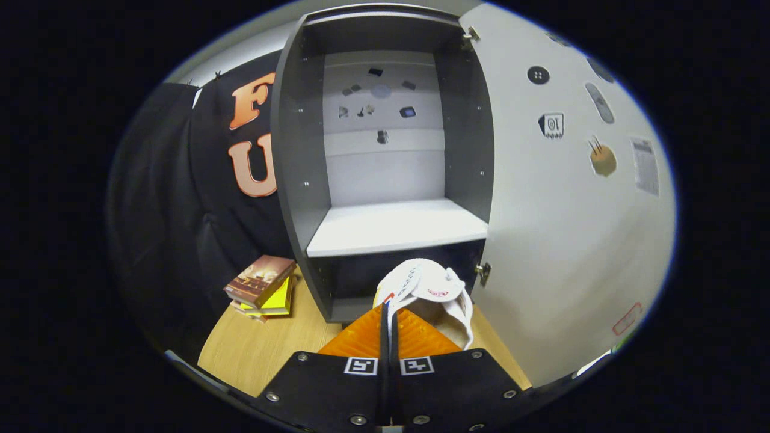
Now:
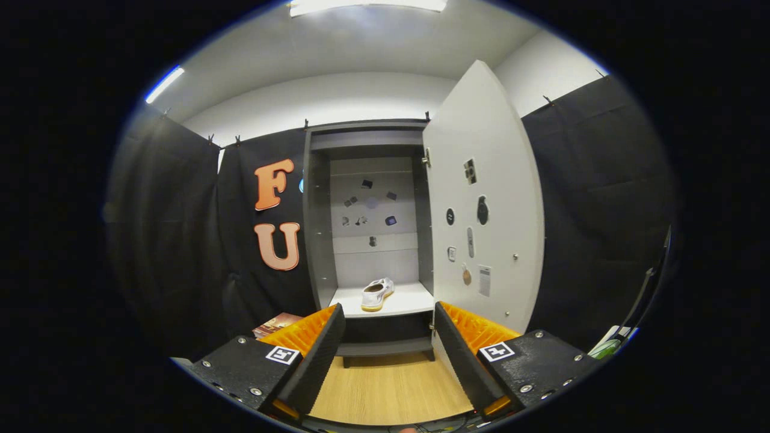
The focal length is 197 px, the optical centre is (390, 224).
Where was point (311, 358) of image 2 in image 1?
on the gripper
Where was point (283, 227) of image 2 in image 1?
[261, 141]
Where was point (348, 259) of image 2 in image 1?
[347, 163]
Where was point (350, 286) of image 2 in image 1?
[349, 204]
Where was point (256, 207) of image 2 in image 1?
[231, 126]
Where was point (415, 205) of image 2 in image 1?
[441, 98]
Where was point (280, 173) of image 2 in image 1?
[262, 86]
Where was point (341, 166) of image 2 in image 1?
[340, 57]
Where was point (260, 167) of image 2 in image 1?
[239, 88]
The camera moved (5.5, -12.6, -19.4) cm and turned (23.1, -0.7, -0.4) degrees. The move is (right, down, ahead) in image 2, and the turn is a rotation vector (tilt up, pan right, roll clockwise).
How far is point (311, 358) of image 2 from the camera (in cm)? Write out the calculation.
In image 1: it moves with the camera, so can't triangulate
Depth ≈ 7.2 cm
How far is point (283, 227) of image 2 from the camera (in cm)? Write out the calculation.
In image 1: (261, 141)
Lens distortion: too large to triangulate
Depth ≈ 81.6 cm
